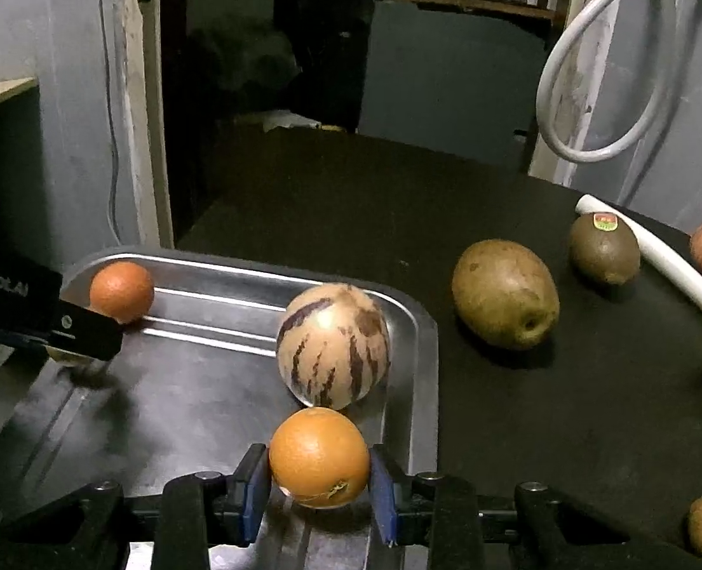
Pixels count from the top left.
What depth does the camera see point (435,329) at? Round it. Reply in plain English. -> 24 cm, roughly.
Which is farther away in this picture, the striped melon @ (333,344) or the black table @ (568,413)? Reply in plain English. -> Looks like the black table.
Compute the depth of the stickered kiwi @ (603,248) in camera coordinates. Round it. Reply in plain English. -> Depth: 30 cm.
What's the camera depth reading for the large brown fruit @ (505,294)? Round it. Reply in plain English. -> Around 22 cm.
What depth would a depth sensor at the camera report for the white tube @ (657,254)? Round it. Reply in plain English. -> It's about 35 cm away.
